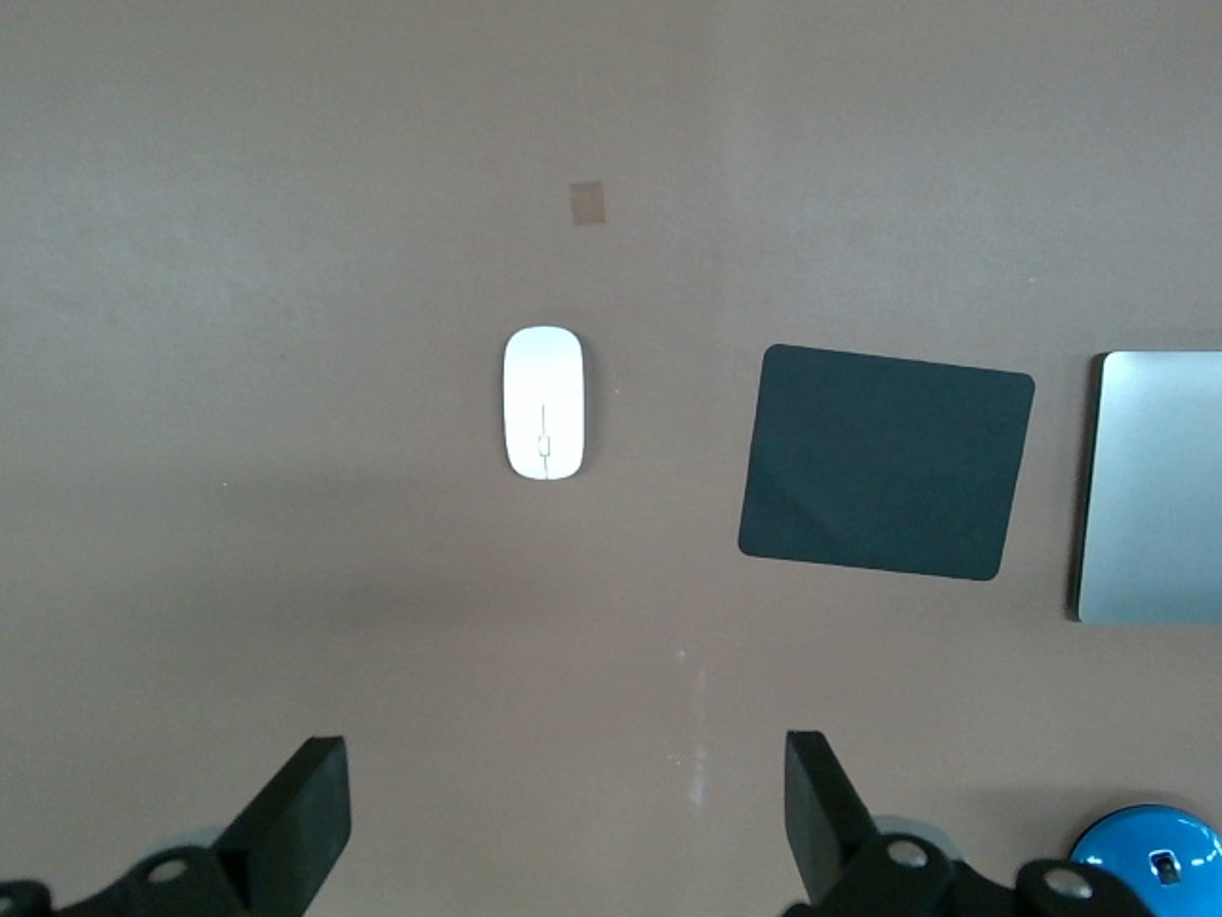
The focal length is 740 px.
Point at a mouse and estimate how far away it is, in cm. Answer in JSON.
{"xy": [545, 363], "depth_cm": 53.4}
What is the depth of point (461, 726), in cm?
59.5
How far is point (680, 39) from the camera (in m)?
0.516
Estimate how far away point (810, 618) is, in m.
0.581
